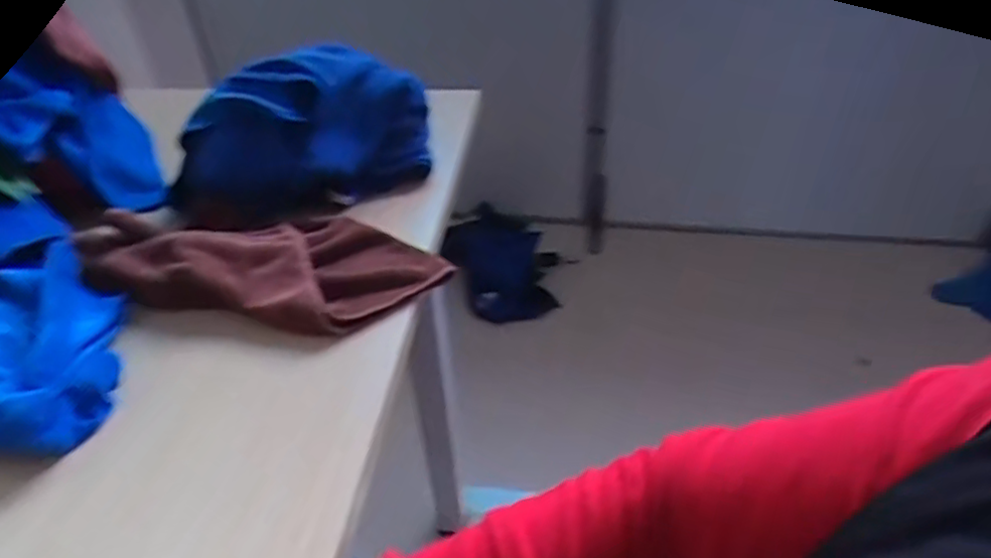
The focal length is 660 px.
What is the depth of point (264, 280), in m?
0.622
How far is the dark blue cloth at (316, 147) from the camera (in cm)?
75.5
